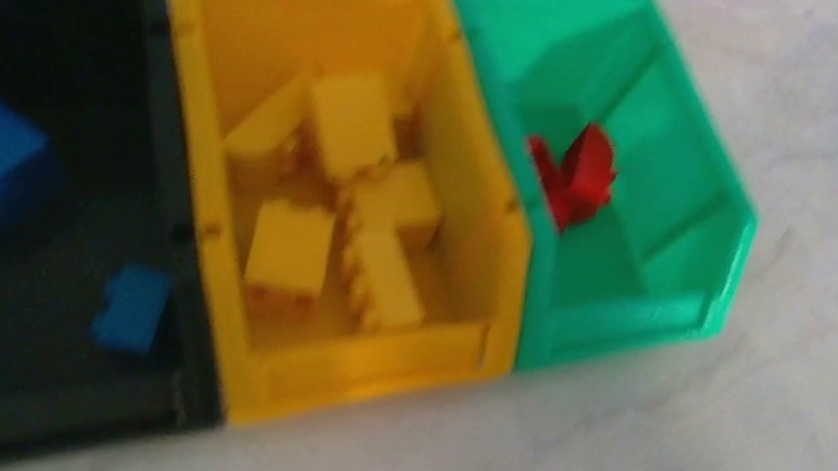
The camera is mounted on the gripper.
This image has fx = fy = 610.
- Which would you need a bigger bag to carry, the yellow bin located at 273,45 or the blue brick located at 138,292?
A. the blue brick
B. the yellow bin
- B
- Which side of the image, right or left, is nearer to the blue brick located at 138,292?
A. left
B. right
- A
- Which side edge, right or left, could the yellow bin located at 273,45 reach with the shorter sideways trip?
A. right
B. left
- B
- Suppose the photo fades out column by column, beginning on the right. Is the yellow bin located at 273,45 gone before the middle of the picture?
A. yes
B. no
- B
